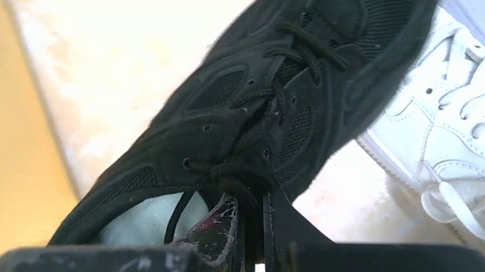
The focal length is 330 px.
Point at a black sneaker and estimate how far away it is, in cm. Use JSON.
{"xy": [310, 62], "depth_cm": 13.7}
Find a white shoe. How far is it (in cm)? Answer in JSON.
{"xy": [453, 135], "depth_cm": 19.9}
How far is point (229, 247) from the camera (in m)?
0.07
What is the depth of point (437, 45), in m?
0.21
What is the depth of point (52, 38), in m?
0.31
